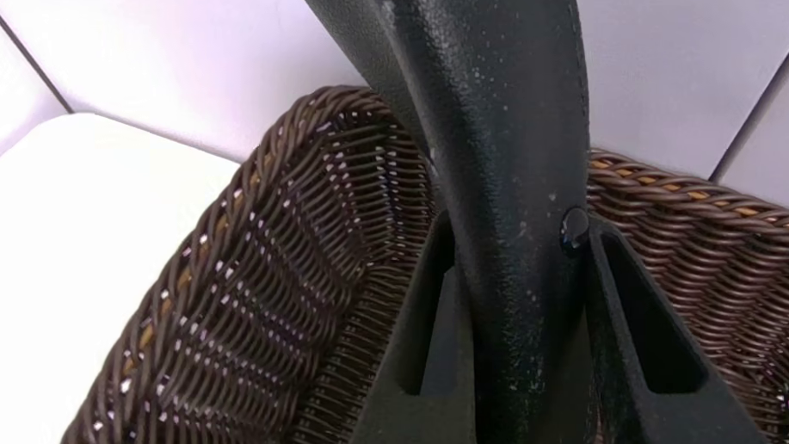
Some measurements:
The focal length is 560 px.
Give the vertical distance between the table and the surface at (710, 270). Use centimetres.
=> 7
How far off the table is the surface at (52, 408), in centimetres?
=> 0
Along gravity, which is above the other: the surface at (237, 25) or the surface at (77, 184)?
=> surface at (237, 25)
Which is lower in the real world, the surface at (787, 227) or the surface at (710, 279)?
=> surface at (710, 279)
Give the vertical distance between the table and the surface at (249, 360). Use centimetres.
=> 5
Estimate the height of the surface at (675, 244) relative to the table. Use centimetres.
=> 8
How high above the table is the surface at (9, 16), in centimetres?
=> 7
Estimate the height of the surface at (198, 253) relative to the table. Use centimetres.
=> 10
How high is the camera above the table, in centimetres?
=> 28
